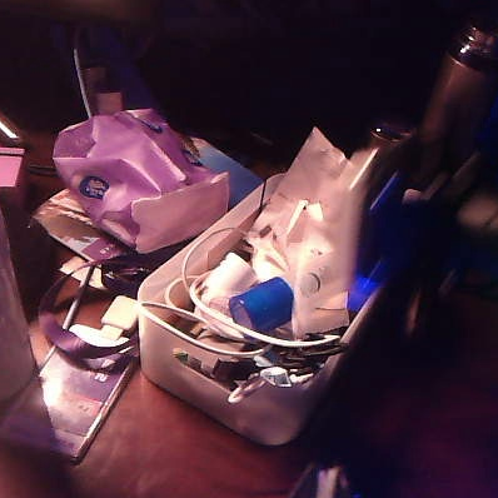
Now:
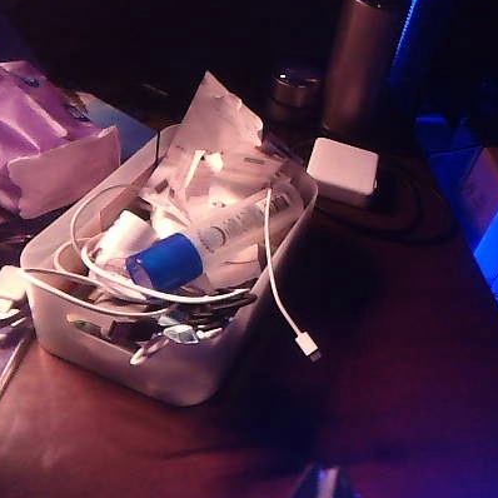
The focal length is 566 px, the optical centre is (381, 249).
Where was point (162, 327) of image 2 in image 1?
[258, 368]
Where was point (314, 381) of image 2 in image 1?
[393, 433]
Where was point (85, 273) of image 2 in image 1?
[192, 309]
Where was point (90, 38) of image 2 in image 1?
[206, 88]
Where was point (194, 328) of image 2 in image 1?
[288, 371]
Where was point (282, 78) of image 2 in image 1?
[377, 131]
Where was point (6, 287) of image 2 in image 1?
[118, 316]
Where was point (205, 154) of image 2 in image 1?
[307, 204]
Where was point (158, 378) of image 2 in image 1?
[248, 416]
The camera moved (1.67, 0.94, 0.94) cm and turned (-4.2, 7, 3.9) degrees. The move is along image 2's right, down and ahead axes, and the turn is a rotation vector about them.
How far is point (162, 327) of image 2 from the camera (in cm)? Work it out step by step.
In image 1: (258, 368)
Lens distortion: small
With the camera's turn undone = (258, 368) rotated by (4.2, -7, -3.9) degrees = (193, 339)
Shift in x = 193 - 162 = 31 px
Pixels from centre = 193 - 381 = -188 px
Depth = (focal length × move right - pixels from centre × move ahead) / shift = (566 × 1.67 - (-188) × 0.94) / 31 = (945.22 - (-176.72)) / 31 = 1121.94 / 31 = 36.2 cm
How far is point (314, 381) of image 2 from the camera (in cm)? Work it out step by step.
In image 1: (393, 433)
Lens distortion: small
With the camera's turn undone = (393, 433) rotated by (4.2, -7, -3.9) degrees = (335, 390)
Shift in x = 335 - 314 = 21 px
Pixels from centre = 335 - 381 = -46 px
Depth = (focal length × move right - pixels from centre × move ahead) / shift = (566 × 1.67 - (-46) × 0.94) / 21 = (945.22 - (-43.24)) / 21 = 988.46 / 21 = 47.1 cm
